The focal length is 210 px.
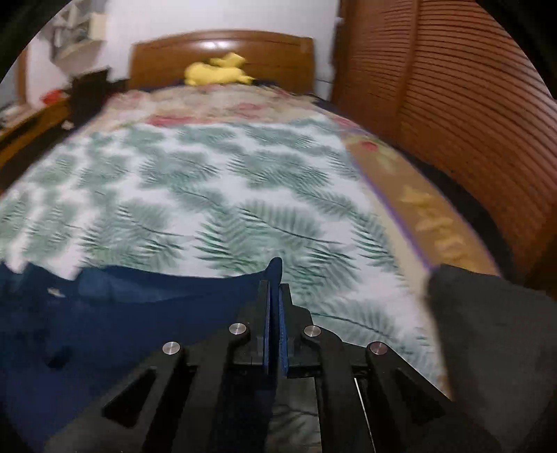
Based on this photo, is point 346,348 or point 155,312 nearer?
point 346,348

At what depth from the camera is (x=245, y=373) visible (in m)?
0.064

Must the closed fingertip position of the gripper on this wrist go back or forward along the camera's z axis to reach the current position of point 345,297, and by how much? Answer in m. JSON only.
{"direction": "forward", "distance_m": 0.083}

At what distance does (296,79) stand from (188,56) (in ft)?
2.787

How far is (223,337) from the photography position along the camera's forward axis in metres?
0.069

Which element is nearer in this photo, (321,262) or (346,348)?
(346,348)

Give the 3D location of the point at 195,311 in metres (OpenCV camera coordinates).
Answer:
(-0.067, 0.070, 0.170)

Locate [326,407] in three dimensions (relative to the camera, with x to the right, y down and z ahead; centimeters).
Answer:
(1.5, 4.8, 4.3)

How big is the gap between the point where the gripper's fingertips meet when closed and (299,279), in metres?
0.103

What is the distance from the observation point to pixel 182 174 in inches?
14.64

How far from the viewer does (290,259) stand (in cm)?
24.6

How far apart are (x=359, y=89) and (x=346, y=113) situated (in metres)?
0.195

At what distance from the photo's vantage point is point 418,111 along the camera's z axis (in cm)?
51.5

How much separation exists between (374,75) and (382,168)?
2.425 feet

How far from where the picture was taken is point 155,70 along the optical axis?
110.6cm

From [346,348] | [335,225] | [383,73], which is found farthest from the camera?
[383,73]

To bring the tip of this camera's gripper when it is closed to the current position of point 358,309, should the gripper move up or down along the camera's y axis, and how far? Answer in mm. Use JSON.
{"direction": "down", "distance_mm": 45}

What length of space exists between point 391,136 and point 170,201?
808 mm

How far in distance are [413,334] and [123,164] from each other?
24.36 inches

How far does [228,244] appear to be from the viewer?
0.841ft

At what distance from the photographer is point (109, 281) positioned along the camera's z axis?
176mm

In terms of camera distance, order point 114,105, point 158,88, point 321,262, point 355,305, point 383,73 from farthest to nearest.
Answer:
point 158,88 → point 114,105 → point 383,73 → point 321,262 → point 355,305

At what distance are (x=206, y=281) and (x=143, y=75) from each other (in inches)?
71.54

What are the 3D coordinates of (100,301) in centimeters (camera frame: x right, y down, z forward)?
(-17.9, 7.2, 15.9)

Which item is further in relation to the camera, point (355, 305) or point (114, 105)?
point (114, 105)

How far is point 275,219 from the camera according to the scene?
29.4 cm

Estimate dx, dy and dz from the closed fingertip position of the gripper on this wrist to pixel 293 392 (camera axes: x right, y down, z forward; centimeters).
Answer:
(1.7, 9.7, 1.1)
